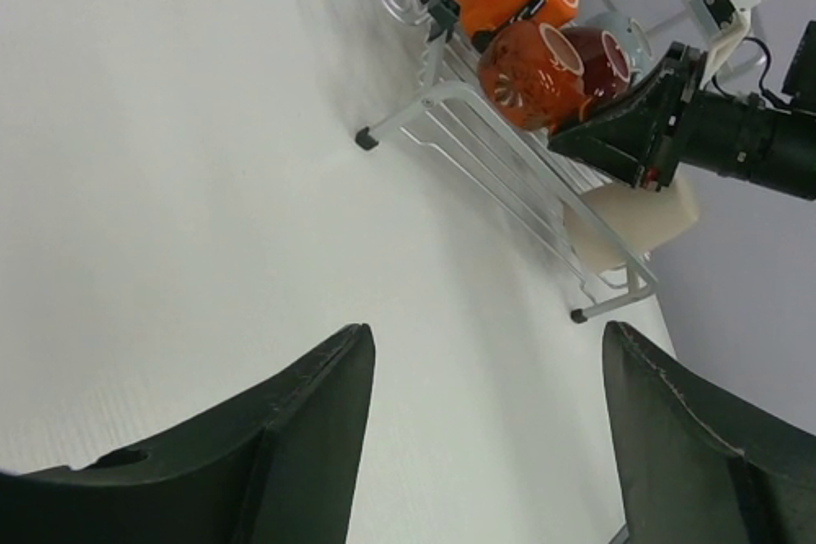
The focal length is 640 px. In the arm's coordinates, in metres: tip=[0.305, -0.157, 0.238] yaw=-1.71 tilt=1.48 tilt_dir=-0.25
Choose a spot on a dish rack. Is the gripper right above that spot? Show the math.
Dish rack: at (449, 118)
Spot straight below the gripper: (97, 475)
Offset right in the image ≈ 0.193 m
Offset up in the image ≈ 0.346 m
Image right, in the arm's axes = (cos(yaw), sin(yaw)) = (cos(-1.71), sin(-1.71)) = (-0.139, -0.990)
Image up, in the arm's axes = (-sin(yaw), cos(yaw)) = (0.990, -0.139)
Move = offset right × image right + offset up × image up = 0.193 × (-0.139, -0.990) + 0.346 × (0.990, -0.139) = (0.316, -0.239) m
New position = tip + move = (0.305, -0.157) + (0.316, -0.239) = (0.621, -0.396) m
Distance to move = √(0.316² + (-0.239)²) = 0.396 m
Lined up (within 0.02 m)? 0.396 ≥ 0.02, so no
